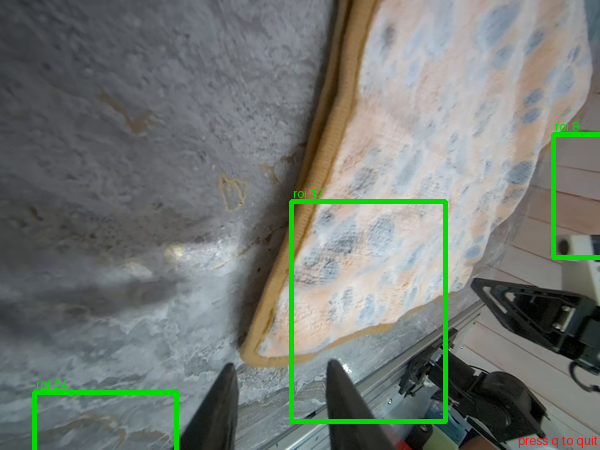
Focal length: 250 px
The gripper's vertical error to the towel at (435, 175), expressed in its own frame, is 4.3 cm up.
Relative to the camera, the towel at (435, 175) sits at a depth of 17.1 cm.
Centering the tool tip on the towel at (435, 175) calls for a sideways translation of 10.7 cm to the right.
